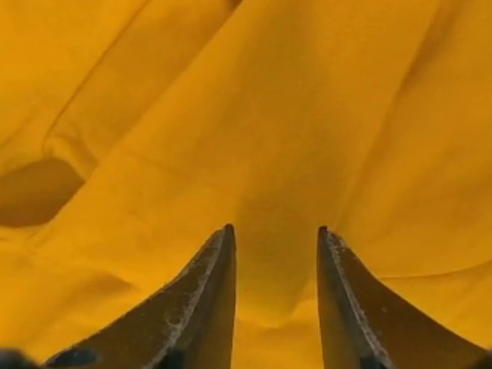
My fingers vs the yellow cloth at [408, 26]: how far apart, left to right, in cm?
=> right: 3.9 centimetres
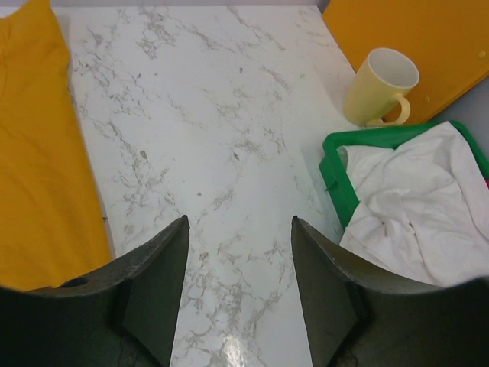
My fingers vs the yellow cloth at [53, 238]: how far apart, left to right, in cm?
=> left: 21.1 centimetres
